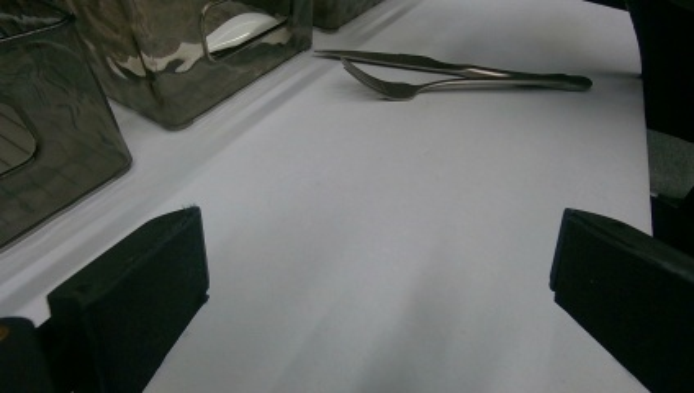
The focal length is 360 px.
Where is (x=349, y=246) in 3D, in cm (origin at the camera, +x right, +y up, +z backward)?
(0.1, -2.4, -17.0)

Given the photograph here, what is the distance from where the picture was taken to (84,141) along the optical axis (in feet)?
0.529

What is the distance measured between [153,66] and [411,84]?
0.177 m

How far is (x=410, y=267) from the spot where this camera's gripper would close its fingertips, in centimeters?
6.1

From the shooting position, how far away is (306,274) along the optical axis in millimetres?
159

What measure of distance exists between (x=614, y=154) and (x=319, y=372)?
237 millimetres

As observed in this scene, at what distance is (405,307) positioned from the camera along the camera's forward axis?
0.152 m

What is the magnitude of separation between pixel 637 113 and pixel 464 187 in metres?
0.184

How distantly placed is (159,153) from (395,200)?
13.6 cm

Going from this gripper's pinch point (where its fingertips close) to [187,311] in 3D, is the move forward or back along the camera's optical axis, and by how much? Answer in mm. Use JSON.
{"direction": "back", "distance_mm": 36}

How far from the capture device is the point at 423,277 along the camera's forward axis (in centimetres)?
16.3

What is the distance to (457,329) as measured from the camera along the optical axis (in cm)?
14.7

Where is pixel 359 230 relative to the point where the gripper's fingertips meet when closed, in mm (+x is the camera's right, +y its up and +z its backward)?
(-4, -9, -64)

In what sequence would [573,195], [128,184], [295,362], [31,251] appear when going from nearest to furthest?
[295,362], [31,251], [128,184], [573,195]

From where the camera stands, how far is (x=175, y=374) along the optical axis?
127 millimetres

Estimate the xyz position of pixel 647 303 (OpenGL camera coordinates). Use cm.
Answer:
(5.2, -1.9, -6.1)

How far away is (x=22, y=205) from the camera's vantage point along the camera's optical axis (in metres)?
0.149

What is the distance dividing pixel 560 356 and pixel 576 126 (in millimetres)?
179

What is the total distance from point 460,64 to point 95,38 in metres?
0.251

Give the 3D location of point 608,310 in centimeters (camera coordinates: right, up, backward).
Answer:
(5.0, -2.2, -6.8)

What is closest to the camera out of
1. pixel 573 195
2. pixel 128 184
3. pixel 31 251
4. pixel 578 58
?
pixel 31 251

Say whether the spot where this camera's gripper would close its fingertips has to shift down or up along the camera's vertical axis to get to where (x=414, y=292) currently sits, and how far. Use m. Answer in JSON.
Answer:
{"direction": "down", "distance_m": 0.035}

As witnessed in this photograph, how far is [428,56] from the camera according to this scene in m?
0.309

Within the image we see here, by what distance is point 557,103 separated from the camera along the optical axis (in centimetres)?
27.4

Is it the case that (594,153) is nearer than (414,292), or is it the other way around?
(414,292)

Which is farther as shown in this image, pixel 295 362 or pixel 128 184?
pixel 128 184
